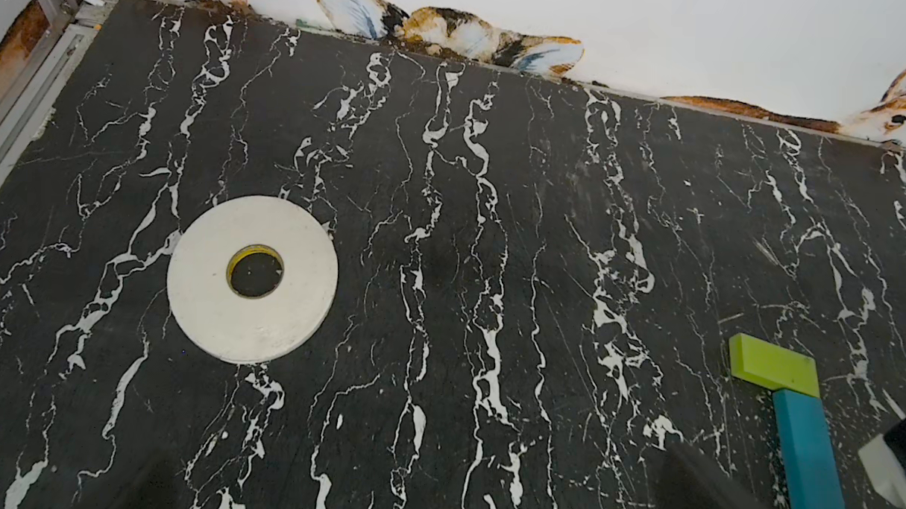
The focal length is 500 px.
Give the two-axis move, ignoring depth, that centers the gripper on the teal block at pixel (813, 483). (in millimetres) Answer in JSON. Count right and down as positive.

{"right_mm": 271, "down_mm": 234}

How far in the gripper's pointing direction does the teal block at pixel (813, 483) lie beyond the fingertips? (in millimetres) Answer in JSON.

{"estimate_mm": 157}

is the lime green block at pixel (773, 368) left of the jaws
Answer in JSON.

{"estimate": false}

